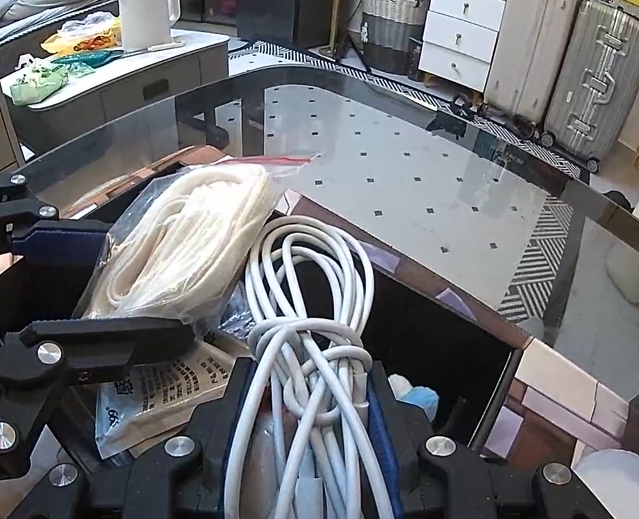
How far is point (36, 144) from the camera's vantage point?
27.96 inches

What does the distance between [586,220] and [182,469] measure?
16.82 inches

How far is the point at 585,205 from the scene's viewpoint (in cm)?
36.6

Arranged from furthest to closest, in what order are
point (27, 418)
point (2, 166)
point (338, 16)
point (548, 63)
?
point (338, 16) > point (548, 63) > point (2, 166) > point (27, 418)

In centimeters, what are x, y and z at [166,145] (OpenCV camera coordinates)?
(-14.7, -11.3, 35.2)

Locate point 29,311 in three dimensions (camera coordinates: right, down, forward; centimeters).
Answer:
(-12.7, 2.1, 13.7)

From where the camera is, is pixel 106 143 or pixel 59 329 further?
pixel 106 143

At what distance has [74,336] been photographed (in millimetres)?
94

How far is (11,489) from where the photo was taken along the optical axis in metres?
0.119

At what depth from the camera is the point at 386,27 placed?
173.3 cm

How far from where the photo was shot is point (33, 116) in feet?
2.160

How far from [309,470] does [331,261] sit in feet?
0.235

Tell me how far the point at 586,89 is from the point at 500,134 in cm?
45.5

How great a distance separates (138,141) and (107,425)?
0.320 metres

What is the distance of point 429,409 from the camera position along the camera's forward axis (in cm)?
10.5

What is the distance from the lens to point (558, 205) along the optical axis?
0.357 metres

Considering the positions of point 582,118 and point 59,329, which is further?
point 582,118

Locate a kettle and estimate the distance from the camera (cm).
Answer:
[149,6], 82.0 cm

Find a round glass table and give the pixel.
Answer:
[419,166]
